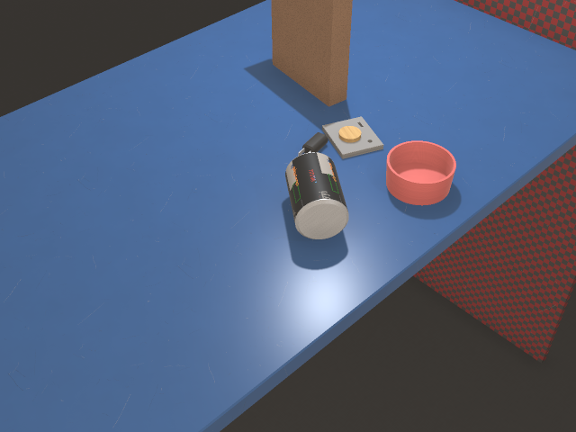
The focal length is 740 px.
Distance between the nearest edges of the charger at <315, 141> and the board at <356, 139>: 0.7 centimetres
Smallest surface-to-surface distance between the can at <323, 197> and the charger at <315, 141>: 6.6 centimetres
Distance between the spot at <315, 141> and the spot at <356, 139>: 6.7 centimetres
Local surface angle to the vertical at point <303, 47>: 0°
